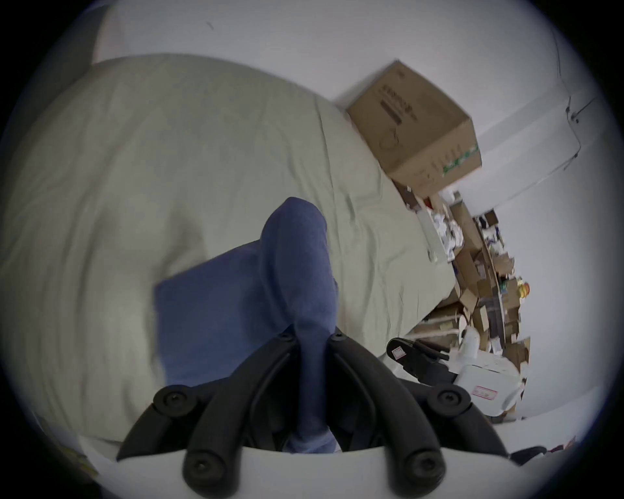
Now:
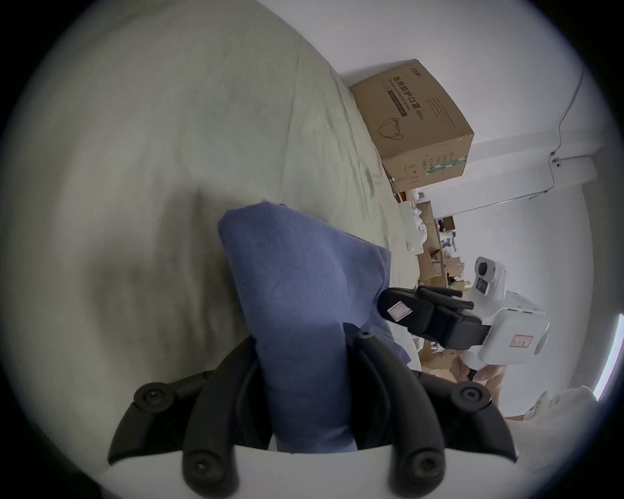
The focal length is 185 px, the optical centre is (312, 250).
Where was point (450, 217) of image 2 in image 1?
[492, 211]
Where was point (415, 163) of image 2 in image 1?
[424, 167]
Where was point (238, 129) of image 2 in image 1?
[188, 220]
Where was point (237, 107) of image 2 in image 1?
[187, 203]
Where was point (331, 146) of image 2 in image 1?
[287, 193]
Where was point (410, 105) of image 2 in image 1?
[402, 110]
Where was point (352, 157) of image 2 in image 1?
[322, 191]
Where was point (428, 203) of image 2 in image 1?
[461, 202]
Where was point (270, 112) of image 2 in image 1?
[215, 193]
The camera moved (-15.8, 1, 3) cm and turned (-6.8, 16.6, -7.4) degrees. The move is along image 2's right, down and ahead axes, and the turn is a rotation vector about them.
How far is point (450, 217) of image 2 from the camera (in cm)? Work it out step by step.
Same point in image 1: (492, 211)
Lens distortion: too large to triangulate
Depth by eye ≈ 252.0 cm
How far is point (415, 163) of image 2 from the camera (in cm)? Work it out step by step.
Same point in image 1: (424, 167)
Lens distortion: too large to triangulate
Depth by eye ≈ 79.0 cm
